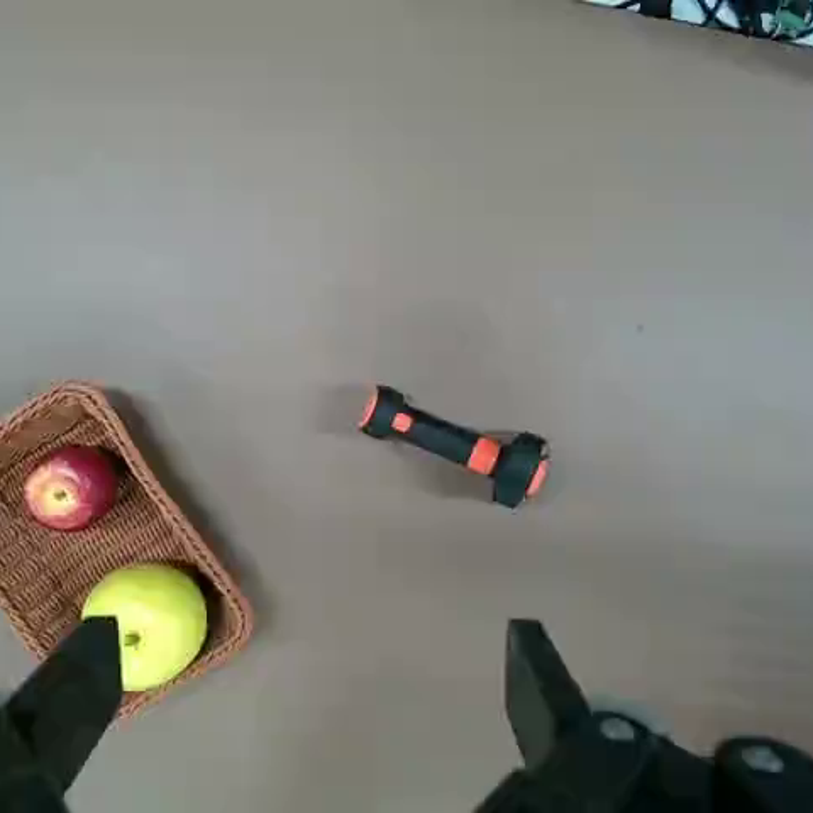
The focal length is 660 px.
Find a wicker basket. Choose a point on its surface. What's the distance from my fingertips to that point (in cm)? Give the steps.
Where the fingertips would meet: pixel (317, 629), depth ≈ 15.6 cm
Wicker basket: pixel (34, 568), depth ≈ 64.3 cm
Ahead = object depth − fingertip depth = 64.3 − 15.6 = 48.7 cm
Right of the fingertips ≈ -30.4 cm
Down from the fingertips ≈ 9.9 cm
Distance = √(ahead² + right² + down²) = √(48.7² + (-30.4)² + 9.9²) = 58.3 cm
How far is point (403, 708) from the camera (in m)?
0.68
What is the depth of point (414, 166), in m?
0.64
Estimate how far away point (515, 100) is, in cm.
63.4
